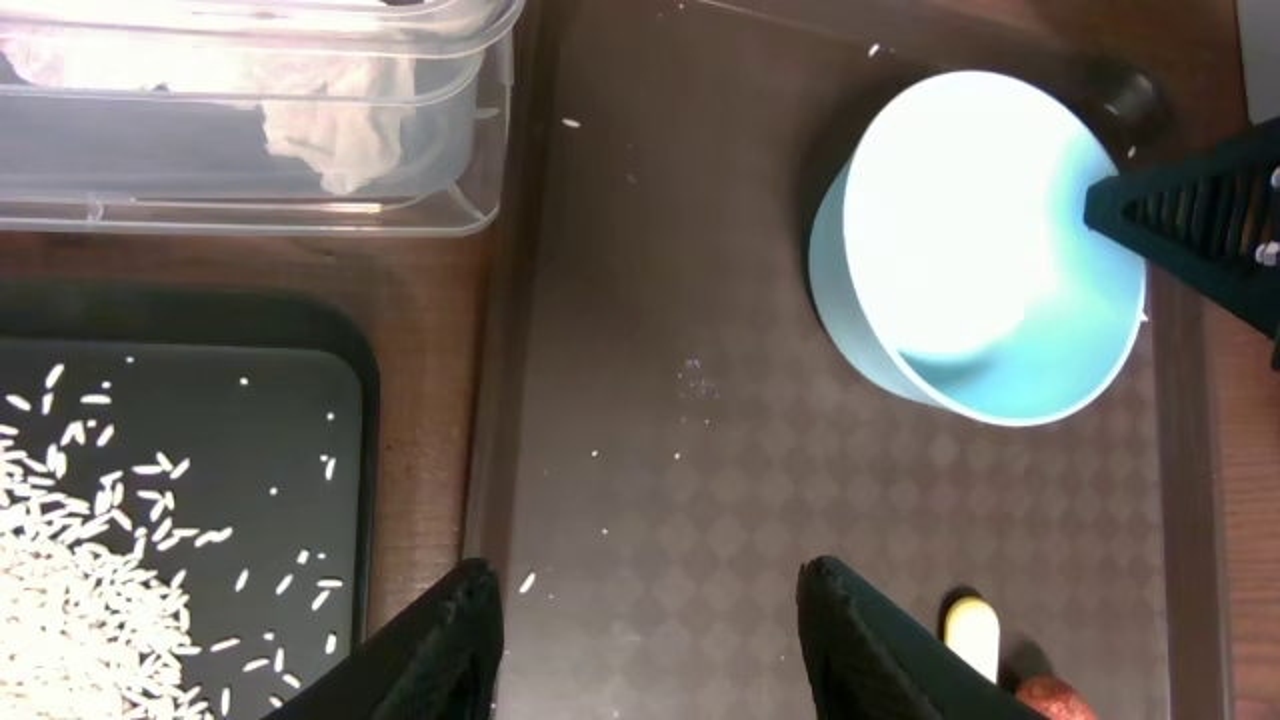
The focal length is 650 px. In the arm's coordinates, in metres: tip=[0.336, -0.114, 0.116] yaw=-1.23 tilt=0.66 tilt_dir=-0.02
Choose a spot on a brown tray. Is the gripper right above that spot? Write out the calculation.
Brown tray: pixel (695, 457)
Going straight down, the gripper lands at: (539, 517)
Gap right in the image ≈ 0.053 m
Gap up in the image ≈ 0.020 m
Image right, in the arm's axes = (cos(yaw), sin(yaw)) = (cos(-1.23), sin(-1.23)) = (0.334, -0.942)
Image up, in the arm's axes = (-sin(yaw), cos(yaw)) = (0.942, 0.334)
Move = gap right × image right + gap up × image up = 0.053 × (0.334, -0.942) + 0.020 × (0.942, 0.334) = (0.037, -0.043) m
Target = tip + move = (0.336, -0.114) + (0.037, -0.043) = (0.373, -0.157) m
Length of the move = √(0.037² + (-0.043)²) = 0.057 m
Lined up (within 0.02 m)? 0.057 ≥ 0.02, so no
